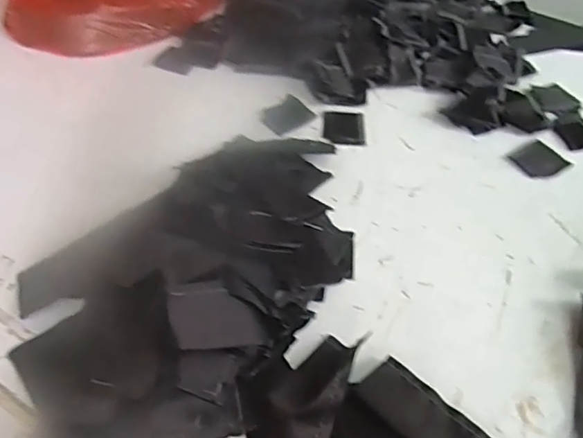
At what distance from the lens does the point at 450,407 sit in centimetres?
40.3

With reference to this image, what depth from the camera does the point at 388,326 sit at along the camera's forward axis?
1.477 ft

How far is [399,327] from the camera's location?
451 mm

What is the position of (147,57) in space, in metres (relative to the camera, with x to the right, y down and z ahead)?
(-0.186, -0.209, 0.687)

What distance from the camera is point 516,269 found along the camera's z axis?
497 millimetres

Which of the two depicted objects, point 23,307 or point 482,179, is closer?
point 23,307

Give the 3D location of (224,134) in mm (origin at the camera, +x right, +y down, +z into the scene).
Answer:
(-75, -95, 601)

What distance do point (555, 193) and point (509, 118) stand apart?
11.0 centimetres

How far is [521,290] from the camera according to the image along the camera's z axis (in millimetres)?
483

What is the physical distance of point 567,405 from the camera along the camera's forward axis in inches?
16.19

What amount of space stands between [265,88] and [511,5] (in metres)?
0.42

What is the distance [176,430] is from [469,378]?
0.757ft

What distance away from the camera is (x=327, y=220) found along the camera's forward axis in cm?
50.6

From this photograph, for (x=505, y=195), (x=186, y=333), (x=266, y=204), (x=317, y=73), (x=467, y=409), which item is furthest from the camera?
(x=317, y=73)

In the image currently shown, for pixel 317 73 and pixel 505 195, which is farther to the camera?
pixel 317 73

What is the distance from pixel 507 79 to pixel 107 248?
51.8 cm

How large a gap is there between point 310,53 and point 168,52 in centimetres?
18.7

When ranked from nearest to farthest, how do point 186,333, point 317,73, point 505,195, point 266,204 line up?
point 186,333
point 266,204
point 505,195
point 317,73

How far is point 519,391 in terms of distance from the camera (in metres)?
0.42

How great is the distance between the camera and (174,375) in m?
0.38

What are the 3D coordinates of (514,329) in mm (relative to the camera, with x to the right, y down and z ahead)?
(192, 95, 456)

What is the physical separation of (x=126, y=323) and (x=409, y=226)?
0.28 metres

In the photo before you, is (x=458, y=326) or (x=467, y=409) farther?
(x=458, y=326)
